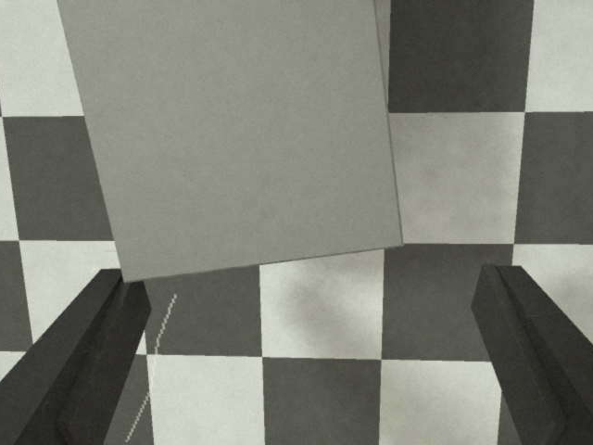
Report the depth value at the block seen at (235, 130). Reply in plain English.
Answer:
0.071 meters.
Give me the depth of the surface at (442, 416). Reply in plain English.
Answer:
Its depth is about 0.140 meters.
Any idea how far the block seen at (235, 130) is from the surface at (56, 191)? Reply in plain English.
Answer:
Around 0.087 meters.
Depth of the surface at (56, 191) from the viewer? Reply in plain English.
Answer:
Roughly 0.135 meters from the viewpoint.
